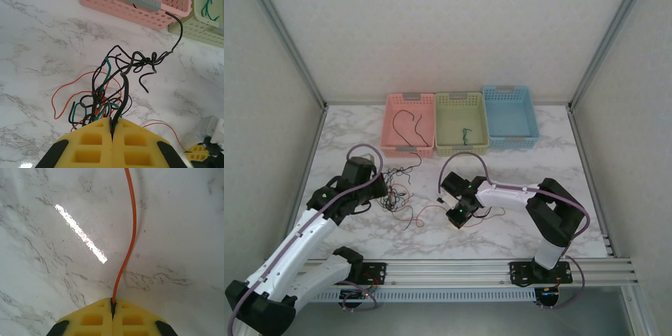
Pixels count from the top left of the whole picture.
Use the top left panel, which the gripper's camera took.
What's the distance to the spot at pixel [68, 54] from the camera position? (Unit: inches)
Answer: around 10.3 inches
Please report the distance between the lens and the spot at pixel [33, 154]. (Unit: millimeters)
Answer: around 223 millimeters
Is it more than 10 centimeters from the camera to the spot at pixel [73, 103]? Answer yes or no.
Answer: yes
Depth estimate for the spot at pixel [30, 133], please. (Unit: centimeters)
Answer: around 22.6 centimeters
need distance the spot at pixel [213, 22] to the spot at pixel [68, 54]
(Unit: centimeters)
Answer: around 29.0 centimeters
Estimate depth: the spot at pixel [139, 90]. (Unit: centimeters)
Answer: around 29.5 centimeters
